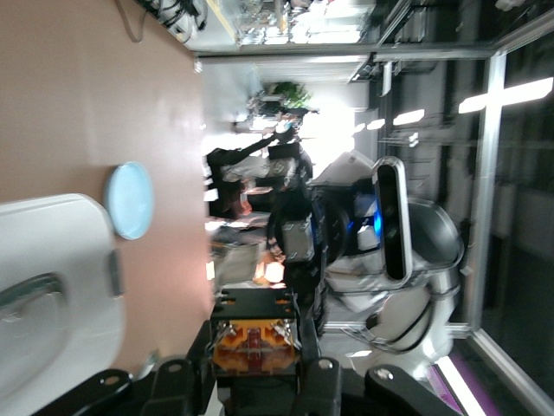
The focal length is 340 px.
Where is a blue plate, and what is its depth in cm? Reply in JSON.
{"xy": [130, 194], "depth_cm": 79.8}
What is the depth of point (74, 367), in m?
0.386
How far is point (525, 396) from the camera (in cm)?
116.4
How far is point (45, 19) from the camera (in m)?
0.551
